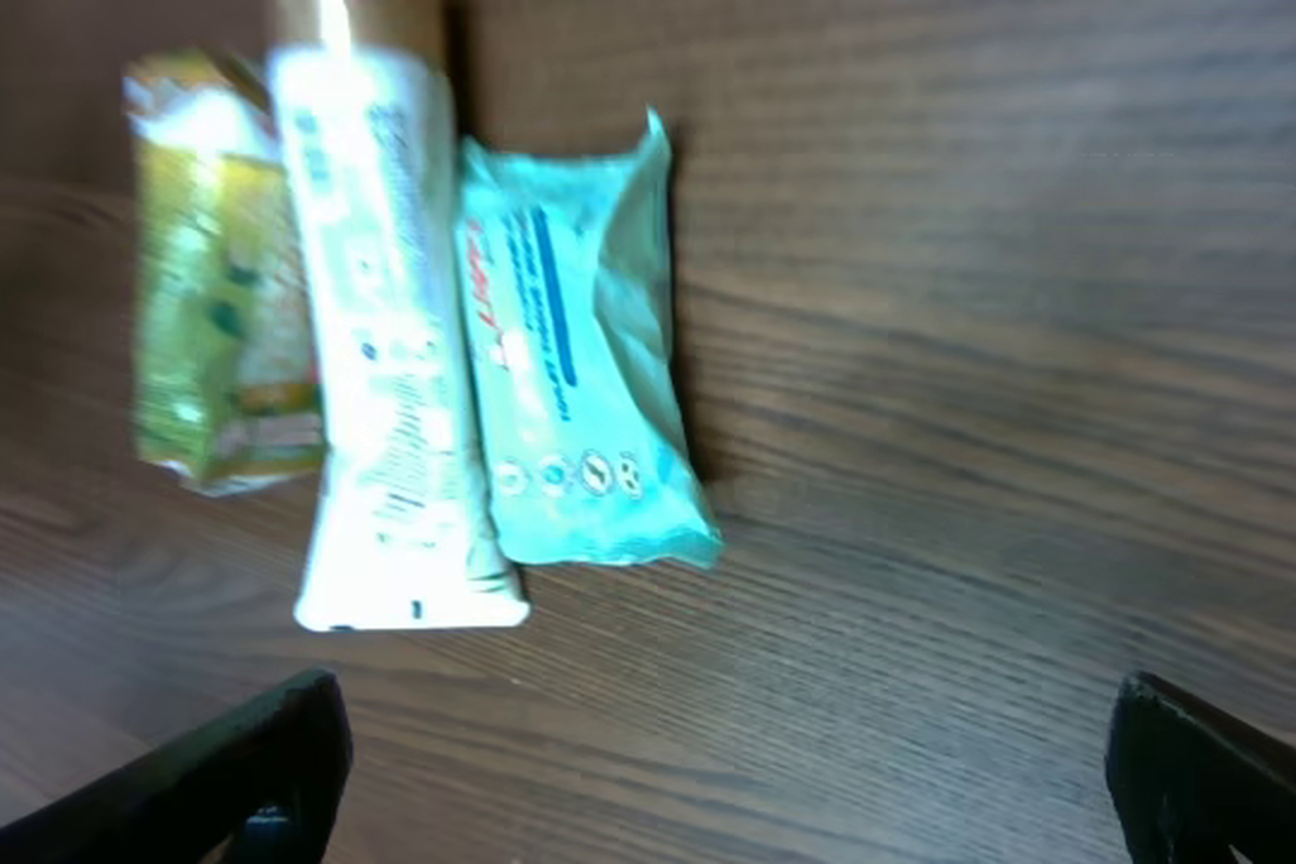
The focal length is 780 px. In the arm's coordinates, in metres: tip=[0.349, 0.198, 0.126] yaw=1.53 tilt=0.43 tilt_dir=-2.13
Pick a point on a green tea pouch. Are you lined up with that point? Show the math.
Green tea pouch: at (231, 418)
Where the gripper would land: (909, 459)
Gap right in the picture ≈ -0.214 m
Gap up in the picture ≈ 0.001 m
Picture right, in the arm's axes = (cos(yaw), sin(yaw)) = (cos(1.53), sin(1.53)) = (0.041, 0.999)
Picture up, in the arm's axes = (-sin(yaw), cos(yaw)) = (-0.999, 0.041)
Move = gap right × picture right + gap up × picture up = -0.214 × (0.041, 0.999) + 0.001 × (-0.999, 0.041) = (-0.010, -0.214) m
Target = tip + move = (0.349, 0.198) + (-0.010, -0.214) = (0.339, -0.016) m
Length of the move = √((-0.010)² + (-0.214)²) = 0.214 m
Lined up (within 0.02 m)? 0.214 ≥ 0.02, so no
